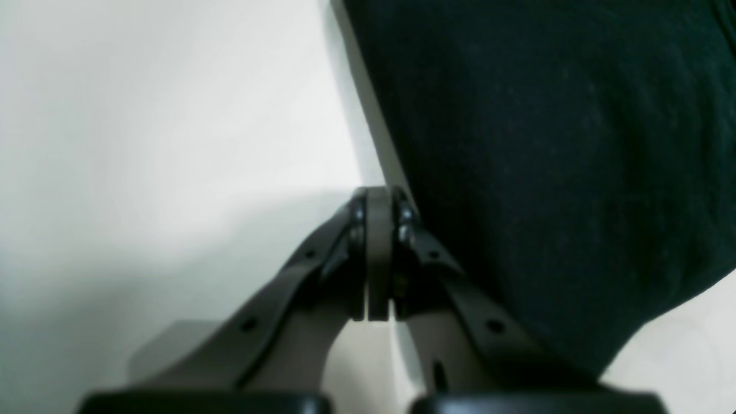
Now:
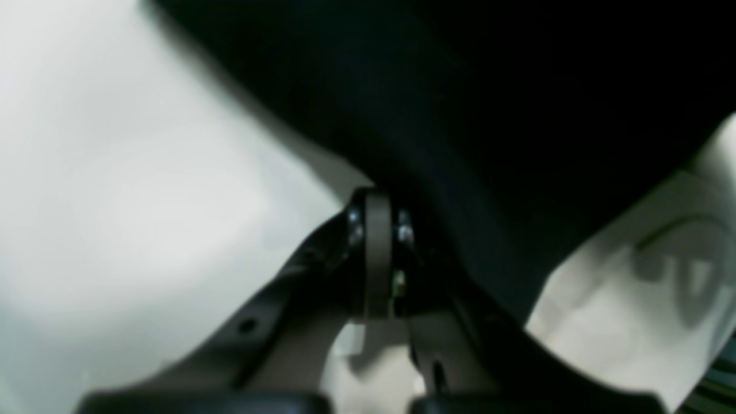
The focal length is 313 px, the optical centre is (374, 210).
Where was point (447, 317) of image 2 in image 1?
on the gripper
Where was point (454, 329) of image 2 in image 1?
on the gripper
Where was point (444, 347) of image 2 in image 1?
on the gripper
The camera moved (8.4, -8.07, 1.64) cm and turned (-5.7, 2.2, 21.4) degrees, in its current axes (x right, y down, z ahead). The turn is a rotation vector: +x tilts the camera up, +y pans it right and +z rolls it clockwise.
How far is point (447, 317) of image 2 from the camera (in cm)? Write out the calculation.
In image 1: it moves with the camera, so can't triangulate
Estimated depth: about 7.0 cm
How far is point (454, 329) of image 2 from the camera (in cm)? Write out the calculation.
In image 1: it moves with the camera, so can't triangulate
Estimated depth: about 6.7 cm
